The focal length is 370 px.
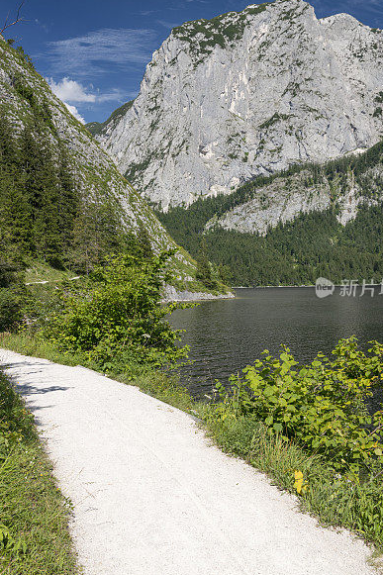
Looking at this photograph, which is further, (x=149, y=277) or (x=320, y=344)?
(x=320, y=344)

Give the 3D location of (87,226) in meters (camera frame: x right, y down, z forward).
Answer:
(-18.97, -11.26, 69.50)

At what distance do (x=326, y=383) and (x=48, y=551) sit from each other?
565 centimetres

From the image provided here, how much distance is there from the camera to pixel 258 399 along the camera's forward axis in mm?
8087

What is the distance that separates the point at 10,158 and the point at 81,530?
84.0 m

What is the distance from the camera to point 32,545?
422cm

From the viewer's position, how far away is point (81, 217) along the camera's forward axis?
7398 cm

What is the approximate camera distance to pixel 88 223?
70632 mm

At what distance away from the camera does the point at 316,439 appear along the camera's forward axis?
6642 millimetres

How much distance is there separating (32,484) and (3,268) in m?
22.6

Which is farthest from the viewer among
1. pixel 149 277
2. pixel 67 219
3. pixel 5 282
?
pixel 67 219

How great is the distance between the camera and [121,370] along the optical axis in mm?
14833

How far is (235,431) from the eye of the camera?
25.5 feet

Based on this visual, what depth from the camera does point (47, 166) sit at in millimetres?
78195

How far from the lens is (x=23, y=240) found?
57.3 metres

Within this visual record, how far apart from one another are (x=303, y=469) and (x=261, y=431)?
1.32m

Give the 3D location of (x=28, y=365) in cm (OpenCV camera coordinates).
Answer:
(-639, 307, 1498)

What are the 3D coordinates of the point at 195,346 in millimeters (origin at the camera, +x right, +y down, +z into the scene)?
(481, 6486, 40870)

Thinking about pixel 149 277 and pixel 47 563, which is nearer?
pixel 47 563

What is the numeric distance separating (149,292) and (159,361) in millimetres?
2878

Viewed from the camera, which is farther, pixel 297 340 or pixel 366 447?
pixel 297 340

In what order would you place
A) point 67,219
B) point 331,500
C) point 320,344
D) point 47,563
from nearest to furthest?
point 47,563 → point 331,500 → point 320,344 → point 67,219

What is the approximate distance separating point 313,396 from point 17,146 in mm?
86548
